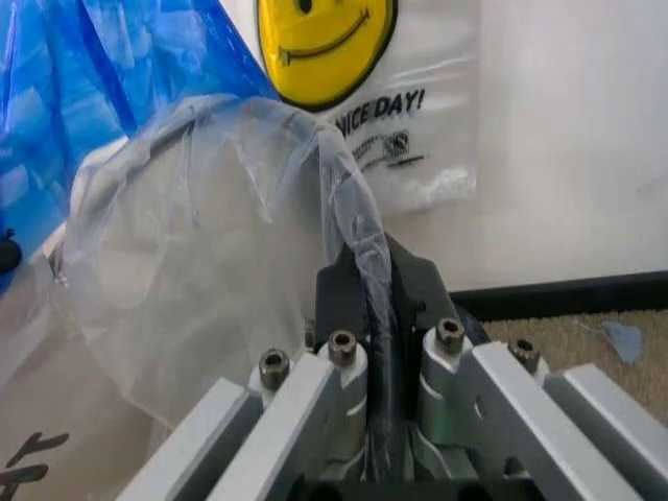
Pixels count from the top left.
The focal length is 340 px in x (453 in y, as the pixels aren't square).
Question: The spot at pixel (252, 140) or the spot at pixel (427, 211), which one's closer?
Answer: the spot at pixel (252, 140)

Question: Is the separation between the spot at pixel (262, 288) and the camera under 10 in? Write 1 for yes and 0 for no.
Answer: 1

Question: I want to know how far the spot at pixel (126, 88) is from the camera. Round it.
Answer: 6 in

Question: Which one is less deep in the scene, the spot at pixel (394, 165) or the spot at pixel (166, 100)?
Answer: the spot at pixel (166, 100)

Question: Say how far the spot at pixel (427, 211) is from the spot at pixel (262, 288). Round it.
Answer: 14 in

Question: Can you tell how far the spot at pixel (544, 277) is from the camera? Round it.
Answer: 19 in

